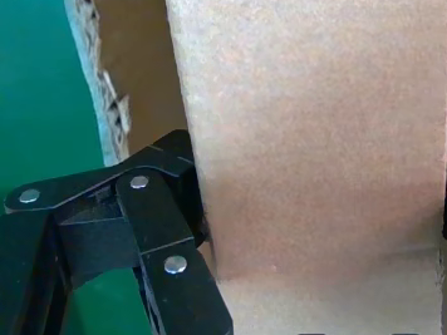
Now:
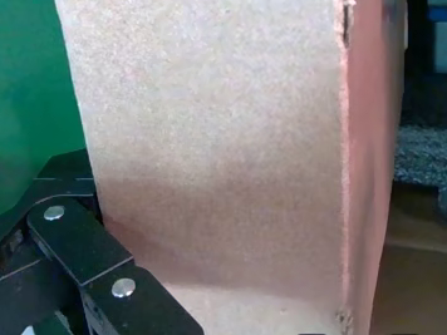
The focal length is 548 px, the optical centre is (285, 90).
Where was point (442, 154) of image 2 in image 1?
hidden
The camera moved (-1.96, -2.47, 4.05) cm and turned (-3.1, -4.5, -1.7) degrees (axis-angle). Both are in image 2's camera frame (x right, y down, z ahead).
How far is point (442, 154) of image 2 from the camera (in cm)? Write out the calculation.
Same point in image 1: hidden, so can't triangulate
Depth by eye ≈ 33.2 cm
